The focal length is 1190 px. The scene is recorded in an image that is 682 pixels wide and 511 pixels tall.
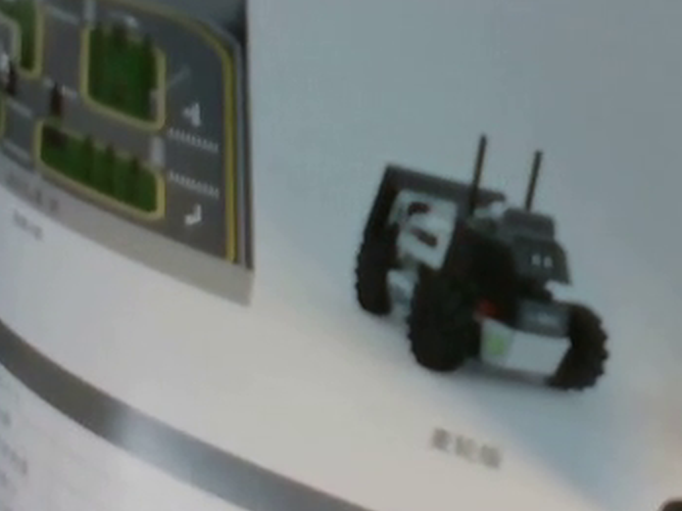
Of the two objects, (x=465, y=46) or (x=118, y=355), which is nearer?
(x=465, y=46)

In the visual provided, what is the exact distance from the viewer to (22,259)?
0.184 meters

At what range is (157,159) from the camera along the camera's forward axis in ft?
0.525

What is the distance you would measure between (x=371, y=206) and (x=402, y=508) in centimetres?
3.9

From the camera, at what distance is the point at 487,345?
13.8 cm

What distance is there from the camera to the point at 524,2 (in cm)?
12.7

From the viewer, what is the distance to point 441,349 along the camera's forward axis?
0.461 ft

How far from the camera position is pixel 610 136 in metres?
0.125

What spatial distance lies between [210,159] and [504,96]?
0.140 ft

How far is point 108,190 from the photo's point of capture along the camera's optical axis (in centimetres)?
16.7

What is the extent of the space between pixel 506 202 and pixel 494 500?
3.7 cm

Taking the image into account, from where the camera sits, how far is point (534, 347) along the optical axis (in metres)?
0.135

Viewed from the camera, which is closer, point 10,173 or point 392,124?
point 392,124

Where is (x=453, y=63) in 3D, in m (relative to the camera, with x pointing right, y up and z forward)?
(0.013, 0.022, 0.133)

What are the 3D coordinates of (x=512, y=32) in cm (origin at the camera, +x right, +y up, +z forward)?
(1.9, 2.4, 12.9)

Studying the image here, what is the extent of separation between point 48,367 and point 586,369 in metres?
0.089

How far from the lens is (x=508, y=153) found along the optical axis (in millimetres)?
132

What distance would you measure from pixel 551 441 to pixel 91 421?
0.075 meters

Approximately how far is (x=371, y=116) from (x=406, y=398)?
3.5 cm

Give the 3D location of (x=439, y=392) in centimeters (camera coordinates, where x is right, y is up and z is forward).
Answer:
(1.2, -1.7, 14.4)
